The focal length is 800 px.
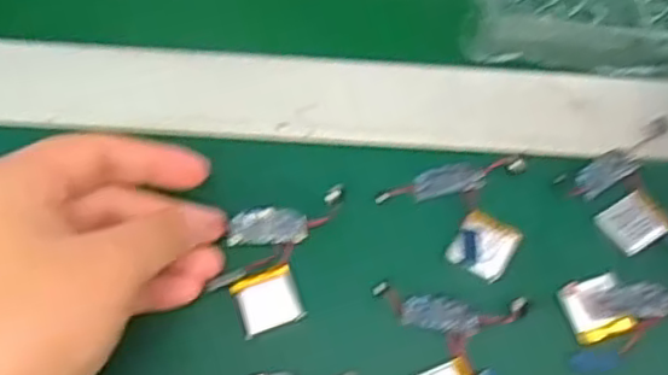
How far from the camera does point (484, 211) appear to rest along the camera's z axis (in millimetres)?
320

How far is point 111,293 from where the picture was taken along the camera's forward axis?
0.257 meters

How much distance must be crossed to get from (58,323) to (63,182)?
2.19 inches

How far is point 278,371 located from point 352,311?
0.114ft

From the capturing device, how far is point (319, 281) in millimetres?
307

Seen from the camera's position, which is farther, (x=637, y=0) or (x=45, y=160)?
(x=637, y=0)

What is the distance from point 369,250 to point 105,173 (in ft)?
0.337

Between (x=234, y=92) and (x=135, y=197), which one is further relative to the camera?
(x=234, y=92)

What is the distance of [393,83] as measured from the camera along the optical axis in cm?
34.6

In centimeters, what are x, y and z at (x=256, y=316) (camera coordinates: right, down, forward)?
(-2.9, 4.9, 30.3)

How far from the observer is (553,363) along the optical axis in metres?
0.293

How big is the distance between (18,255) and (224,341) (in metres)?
0.083

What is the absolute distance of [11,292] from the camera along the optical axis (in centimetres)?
24.6

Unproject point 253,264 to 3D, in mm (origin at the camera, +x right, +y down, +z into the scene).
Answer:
(-31, 30, 311)

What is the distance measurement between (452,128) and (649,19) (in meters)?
0.110

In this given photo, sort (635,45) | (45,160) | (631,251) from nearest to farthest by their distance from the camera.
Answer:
(45,160), (631,251), (635,45)

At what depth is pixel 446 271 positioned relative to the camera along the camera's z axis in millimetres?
308

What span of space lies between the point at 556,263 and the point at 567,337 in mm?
29

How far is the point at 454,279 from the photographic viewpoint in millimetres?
306

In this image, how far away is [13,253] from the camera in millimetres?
253

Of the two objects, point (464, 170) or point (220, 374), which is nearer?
point (220, 374)

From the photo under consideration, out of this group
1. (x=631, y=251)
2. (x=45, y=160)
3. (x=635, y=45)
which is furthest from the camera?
(x=635, y=45)

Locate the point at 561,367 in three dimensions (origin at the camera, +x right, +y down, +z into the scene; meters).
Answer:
(0.085, 0.067, 0.293)
